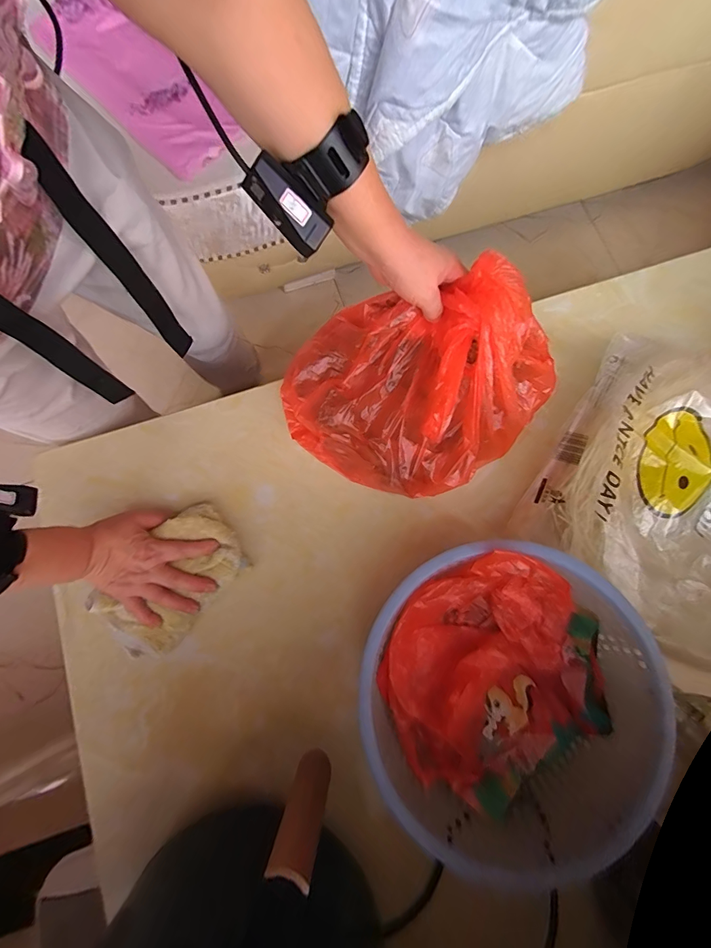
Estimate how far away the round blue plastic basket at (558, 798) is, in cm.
40.6
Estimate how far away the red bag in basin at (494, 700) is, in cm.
41.0
